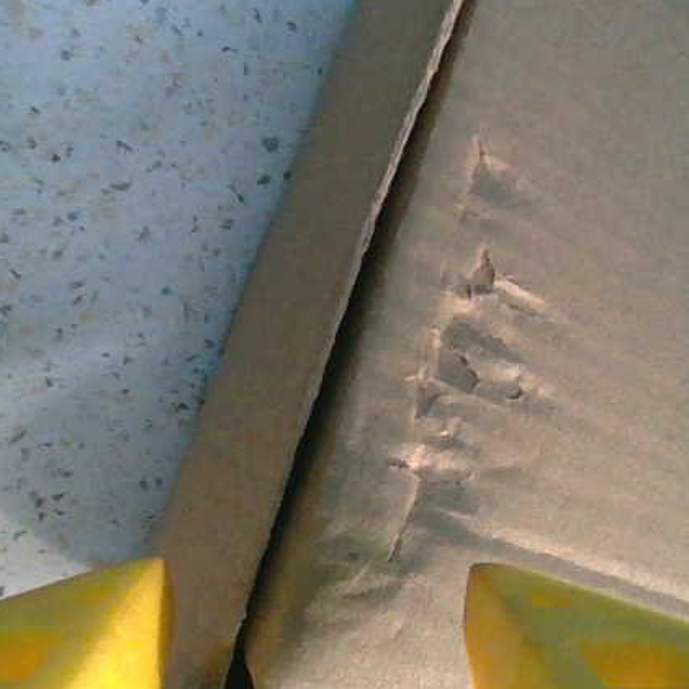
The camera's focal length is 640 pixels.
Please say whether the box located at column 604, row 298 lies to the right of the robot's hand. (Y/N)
Y
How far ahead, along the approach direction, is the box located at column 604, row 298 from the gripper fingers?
Roughly 7.7 centimetres ahead of the tips.
